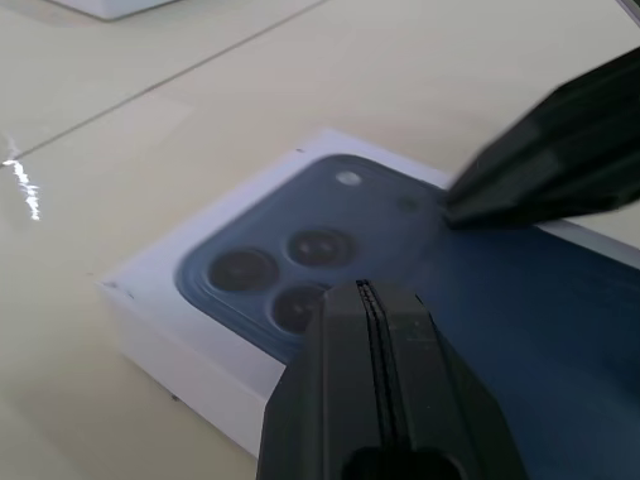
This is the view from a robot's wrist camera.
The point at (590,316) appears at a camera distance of eleven centimetres.
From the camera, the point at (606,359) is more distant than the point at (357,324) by three centimetres.
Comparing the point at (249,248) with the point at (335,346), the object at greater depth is the point at (249,248).
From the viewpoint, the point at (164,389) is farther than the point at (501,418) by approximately five centimetres.
